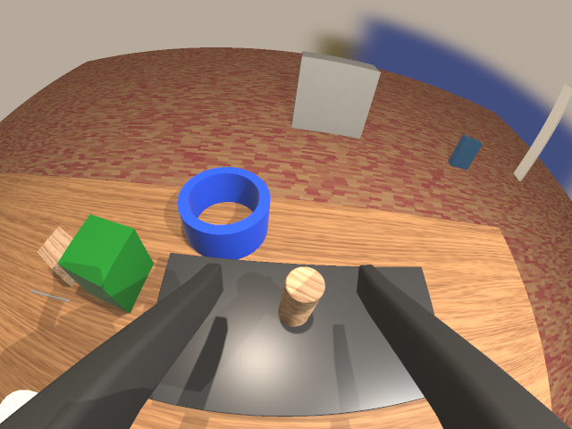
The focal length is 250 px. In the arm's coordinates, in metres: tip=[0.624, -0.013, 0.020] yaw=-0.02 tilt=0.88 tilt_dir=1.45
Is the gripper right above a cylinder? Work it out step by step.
Cylinder: pixel (300, 295)
Going straight down, the gripper lands at: (278, 320)
Offset right in the image ≈ 0.009 m
Offset up in the image ≈ -0.001 m
Image right, in the arm's axes = (cos(yaw), sin(yaw)) = (cos(-0.02), sin(-0.02)) = (1.000, -0.020)
Image up, in the arm's axes = (-sin(yaw), cos(yaw)) = (0.020, 1.000)
Move = offset right × image right + offset up × image up = 0.009 × (1.000, -0.020) + (-0.001) × (0.020, 1.000) = (0.009, -0.001) m
Goal = tip + move = (0.624, -0.013) + (0.009, -0.001) = (0.633, -0.014) m
Distance to move = √(0.009² + (-0.001)²) = 0.009 m
Lined up (within 0.02 m)? 0.009 < 0.02, so yes
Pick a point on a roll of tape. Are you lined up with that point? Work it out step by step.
Roll of tape: pixel (222, 191)
Going straight down, the gripper lands at: (278, 320)
Offset right in the image ≈ -0.073 m
Offset up in the image ≈ 0.159 m
Image right, in the arm's axes = (cos(yaw), sin(yaw)) = (cos(-0.02), sin(-0.02)) = (1.000, -0.020)
Image up, in the arm's axes = (-sin(yaw), cos(yaw)) = (0.020, 1.000)
Move = offset right × image right + offset up × image up = -0.073 × (1.000, -0.020) + 0.159 × (0.020, 1.000) = (-0.070, 0.160) m
Goal = tip + move = (0.624, -0.013) + (-0.070, 0.160) = (0.554, 0.147) m
Distance to move = √((-0.070)² + 0.160²) = 0.175 m
Lined up (within 0.02 m)? 0.175 ≥ 0.02, so no
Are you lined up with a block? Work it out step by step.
Block: pixel (108, 262)
Going straight down, the gripper lands at: (278, 320)
Offset right in the image ≈ -0.146 m
Offset up in the image ≈ 0.021 m
Image right, in the arm's axes = (cos(yaw), sin(yaw)) = (cos(-0.02), sin(-0.02)) = (1.000, -0.020)
Image up, in the arm's axes = (-sin(yaw), cos(yaw)) = (0.020, 1.000)
Move = offset right × image right + offset up × image up = -0.146 × (1.000, -0.020) + 0.021 × (0.020, 1.000) = (-0.146, 0.024) m
Goal = tip + move = (0.624, -0.013) + (-0.146, 0.024) = (0.478, 0.011) m
Distance to move = √((-0.146)² + 0.024²) = 0.148 m
Lined up (within 0.02 m)? 0.148 ≥ 0.02, so no
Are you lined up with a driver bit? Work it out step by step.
Driver bit: pixel (50, 296)
Going straight down, the gripper lands at: (278, 320)
Offset right in the image ≈ -0.261 m
Offset up in the image ≈ -0.011 m (measured in the arm's xy plane; from this camera angle, the point appears above the landing spot)
Image right, in the arm's axes = (cos(yaw), sin(yaw)) = (cos(-0.02), sin(-0.02)) = (1.000, -0.020)
Image up, in the arm's axes = (-sin(yaw), cos(yaw)) = (0.020, 1.000)
Move = offset right × image right + offset up × image up = -0.261 × (1.000, -0.020) + (-0.011) × (0.020, 1.000) = (-0.261, -0.006) m
Goal = tip + move = (0.624, -0.013) + (-0.261, -0.006) = (0.363, -0.019) m
Distance to move = √((-0.261)² + (-0.006)²) = 0.261 m
Lined up (within 0.02 m)? 0.261 ≥ 0.02, so no
